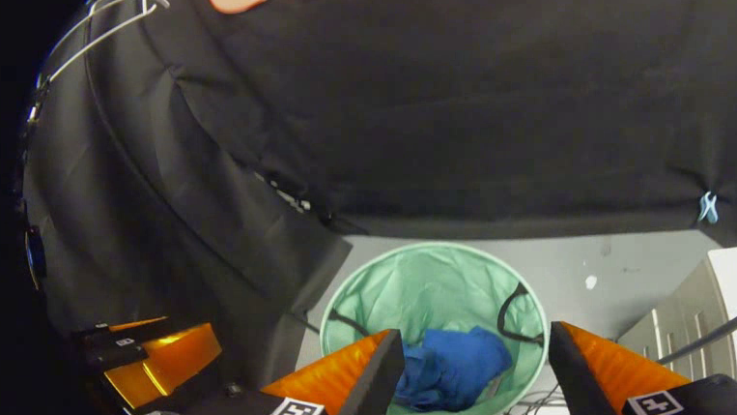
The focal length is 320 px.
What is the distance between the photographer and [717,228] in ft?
1.962

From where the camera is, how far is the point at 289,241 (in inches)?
43.11

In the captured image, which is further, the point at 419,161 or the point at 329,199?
the point at 329,199

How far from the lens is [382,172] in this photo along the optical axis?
3.207 feet

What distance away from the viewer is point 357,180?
3.375 ft

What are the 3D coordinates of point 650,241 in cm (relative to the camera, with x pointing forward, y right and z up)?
(81.1, 105.2, -15.9)

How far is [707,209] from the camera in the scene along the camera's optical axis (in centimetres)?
59.3

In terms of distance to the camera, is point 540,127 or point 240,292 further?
point 240,292

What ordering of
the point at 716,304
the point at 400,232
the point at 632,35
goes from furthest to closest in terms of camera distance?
the point at 400,232
the point at 632,35
the point at 716,304

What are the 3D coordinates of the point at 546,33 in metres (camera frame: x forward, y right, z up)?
(0.491, 0.348, 0.439)

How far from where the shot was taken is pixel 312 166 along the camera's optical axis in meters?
1.022

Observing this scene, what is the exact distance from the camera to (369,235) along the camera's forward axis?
4.246 feet

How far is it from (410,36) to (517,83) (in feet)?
0.937

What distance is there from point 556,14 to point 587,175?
1.878 feet

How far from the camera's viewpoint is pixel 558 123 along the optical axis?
66.6 centimetres

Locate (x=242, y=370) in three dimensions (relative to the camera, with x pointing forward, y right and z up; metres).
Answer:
(0.883, -0.496, -0.617)

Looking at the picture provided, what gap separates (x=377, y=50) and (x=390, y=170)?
42.9 cm

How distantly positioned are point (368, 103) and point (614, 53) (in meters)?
0.633

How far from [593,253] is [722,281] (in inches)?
31.51

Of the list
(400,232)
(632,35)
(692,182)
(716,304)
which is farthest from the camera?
(400,232)

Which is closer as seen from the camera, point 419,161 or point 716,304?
point 716,304

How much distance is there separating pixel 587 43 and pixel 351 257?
1.151 metres

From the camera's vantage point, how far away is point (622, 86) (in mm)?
508
